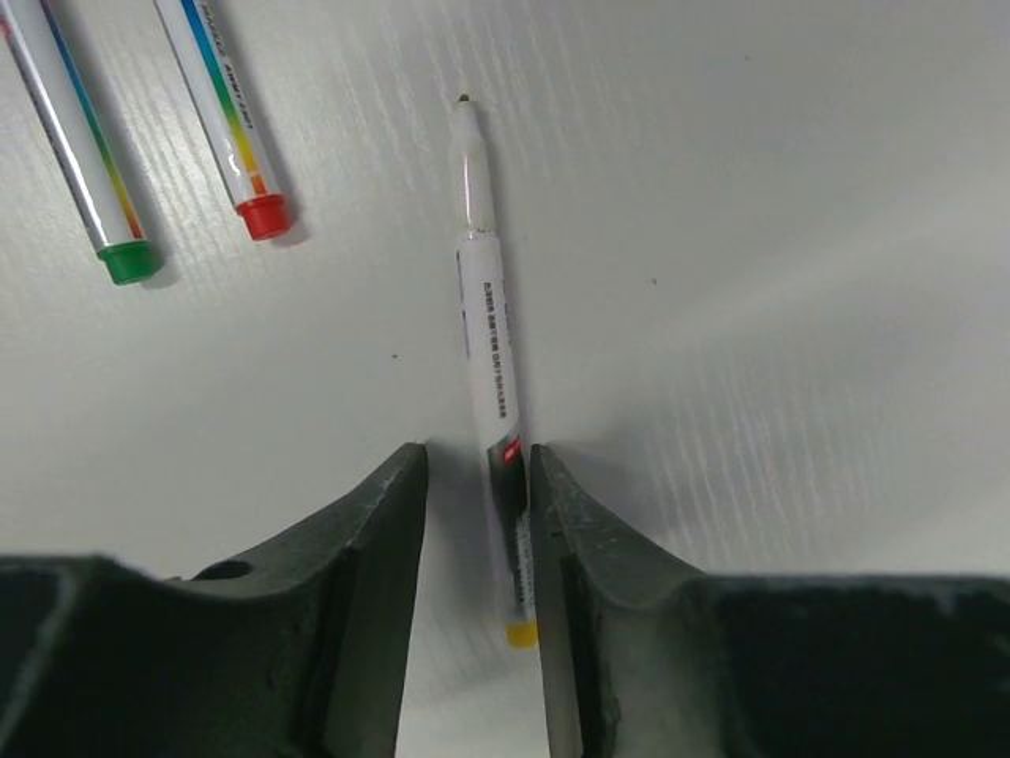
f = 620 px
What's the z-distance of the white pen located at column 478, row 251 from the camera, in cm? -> The z-distance from the camera to the white pen located at column 478, row 251 is 14 cm.
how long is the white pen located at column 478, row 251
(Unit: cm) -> Measured along its longest side, the white pen located at column 478, row 251 is about 13 cm.
